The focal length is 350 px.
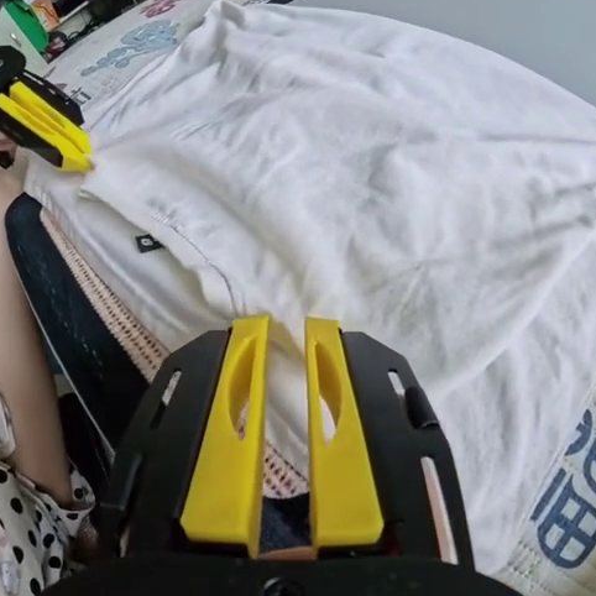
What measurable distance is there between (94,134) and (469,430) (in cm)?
62.8

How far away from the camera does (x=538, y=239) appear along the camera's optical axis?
0.28 m

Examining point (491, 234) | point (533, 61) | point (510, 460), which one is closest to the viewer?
point (510, 460)

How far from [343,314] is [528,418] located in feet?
0.57

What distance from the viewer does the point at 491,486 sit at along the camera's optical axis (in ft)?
0.72

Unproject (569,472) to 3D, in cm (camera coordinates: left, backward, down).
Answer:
(-23.3, -22.2, 14.1)

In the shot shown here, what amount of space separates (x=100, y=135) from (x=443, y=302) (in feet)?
1.75

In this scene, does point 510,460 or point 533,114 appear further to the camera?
point 533,114

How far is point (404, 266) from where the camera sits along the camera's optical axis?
0.30m

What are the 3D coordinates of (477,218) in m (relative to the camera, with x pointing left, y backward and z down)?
(-0.168, -0.303, -0.077)

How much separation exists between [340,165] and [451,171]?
11.2 centimetres

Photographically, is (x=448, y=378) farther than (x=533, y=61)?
No

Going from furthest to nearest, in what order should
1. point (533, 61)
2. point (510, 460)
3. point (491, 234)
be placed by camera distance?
point (533, 61)
point (491, 234)
point (510, 460)

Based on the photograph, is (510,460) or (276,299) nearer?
(510,460)

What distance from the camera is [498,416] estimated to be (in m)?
0.24

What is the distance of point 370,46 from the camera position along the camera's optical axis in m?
0.39

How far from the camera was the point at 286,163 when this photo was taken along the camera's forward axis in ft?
1.12

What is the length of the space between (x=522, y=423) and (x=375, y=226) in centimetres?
20.9

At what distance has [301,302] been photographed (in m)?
0.30

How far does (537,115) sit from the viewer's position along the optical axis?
13.47 inches

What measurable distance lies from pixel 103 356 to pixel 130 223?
15.9 centimetres

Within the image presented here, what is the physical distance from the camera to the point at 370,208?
1.060 feet

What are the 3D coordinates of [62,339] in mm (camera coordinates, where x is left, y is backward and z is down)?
(244, -313, 38)
